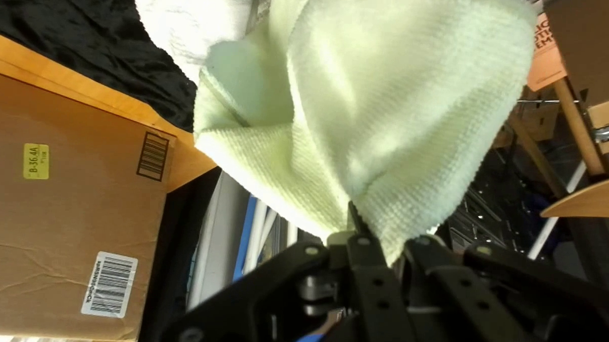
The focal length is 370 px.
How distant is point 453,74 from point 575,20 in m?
0.767

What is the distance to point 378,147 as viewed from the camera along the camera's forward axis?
0.509ft

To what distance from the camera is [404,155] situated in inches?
5.95

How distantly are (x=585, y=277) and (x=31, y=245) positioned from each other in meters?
2.567

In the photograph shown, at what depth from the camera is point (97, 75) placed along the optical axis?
0.482 metres

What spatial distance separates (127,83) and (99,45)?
0.065 metres

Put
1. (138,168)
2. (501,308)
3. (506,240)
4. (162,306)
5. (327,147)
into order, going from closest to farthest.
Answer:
(501,308), (327,147), (138,168), (162,306), (506,240)

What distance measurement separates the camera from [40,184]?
458 millimetres

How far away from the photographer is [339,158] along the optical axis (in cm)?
16.5

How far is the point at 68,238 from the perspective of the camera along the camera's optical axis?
45.3cm

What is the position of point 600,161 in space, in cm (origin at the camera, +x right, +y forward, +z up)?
(85.1, 106.6, 2.7)

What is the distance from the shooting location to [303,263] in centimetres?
11.3

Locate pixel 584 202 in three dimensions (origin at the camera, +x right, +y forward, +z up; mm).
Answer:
(916, 1212, -102)

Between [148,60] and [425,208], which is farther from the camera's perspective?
[148,60]

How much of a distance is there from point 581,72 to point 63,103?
0.862 metres

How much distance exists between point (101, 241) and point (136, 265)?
0.176ft

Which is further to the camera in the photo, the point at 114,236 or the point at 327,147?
the point at 114,236

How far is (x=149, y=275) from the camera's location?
49.4 cm

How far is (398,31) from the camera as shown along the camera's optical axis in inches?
6.16

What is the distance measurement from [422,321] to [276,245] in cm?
112.4

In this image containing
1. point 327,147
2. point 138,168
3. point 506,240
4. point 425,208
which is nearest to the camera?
point 425,208

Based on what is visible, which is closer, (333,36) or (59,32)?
(333,36)

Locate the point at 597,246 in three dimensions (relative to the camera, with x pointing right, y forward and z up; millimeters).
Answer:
(1628, 2057, -421)
